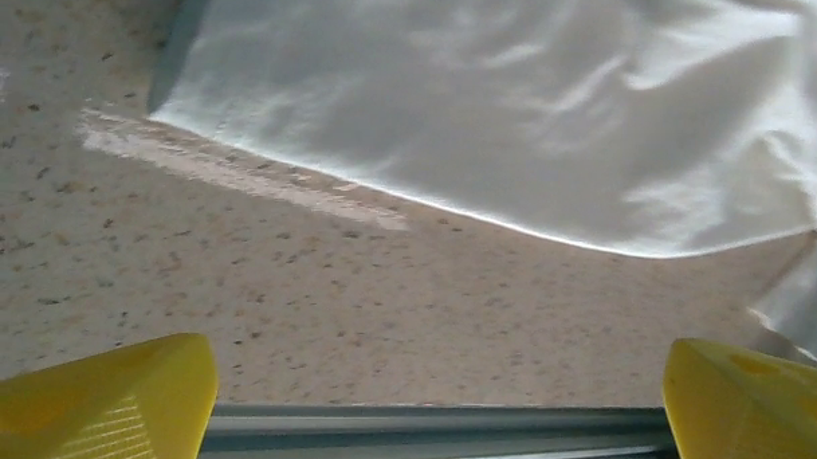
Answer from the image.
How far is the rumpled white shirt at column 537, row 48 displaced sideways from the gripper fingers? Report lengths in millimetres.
33 millimetres right
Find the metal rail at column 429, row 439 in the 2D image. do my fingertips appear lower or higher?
Higher
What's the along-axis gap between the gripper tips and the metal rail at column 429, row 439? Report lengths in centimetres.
About 11.9 centimetres
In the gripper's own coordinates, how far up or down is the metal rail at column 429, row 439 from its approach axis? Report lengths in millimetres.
189 millimetres down
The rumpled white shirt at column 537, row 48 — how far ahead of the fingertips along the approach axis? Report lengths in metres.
About 0.110 metres
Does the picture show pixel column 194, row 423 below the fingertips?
Yes
